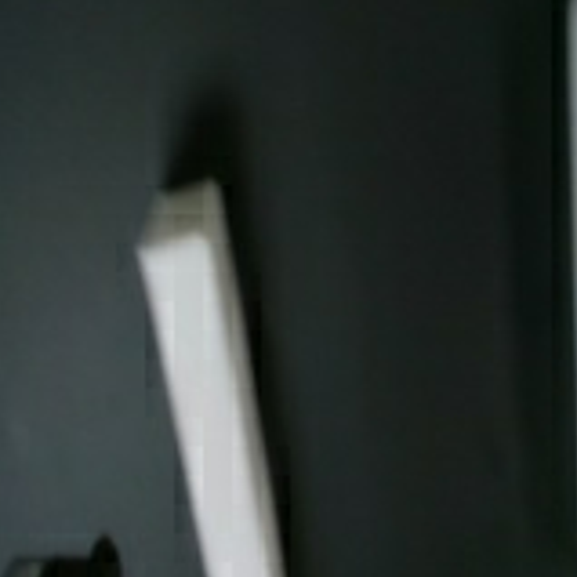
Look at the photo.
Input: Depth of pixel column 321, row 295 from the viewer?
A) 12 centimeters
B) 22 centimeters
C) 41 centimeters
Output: B
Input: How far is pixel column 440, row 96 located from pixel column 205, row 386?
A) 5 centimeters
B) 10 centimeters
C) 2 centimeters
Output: B
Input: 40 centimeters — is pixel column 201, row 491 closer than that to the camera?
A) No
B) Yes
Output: B
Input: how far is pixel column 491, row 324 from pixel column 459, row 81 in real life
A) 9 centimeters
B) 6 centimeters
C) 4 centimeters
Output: B
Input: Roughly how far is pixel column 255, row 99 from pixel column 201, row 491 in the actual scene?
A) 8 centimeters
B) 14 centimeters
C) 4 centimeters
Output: A
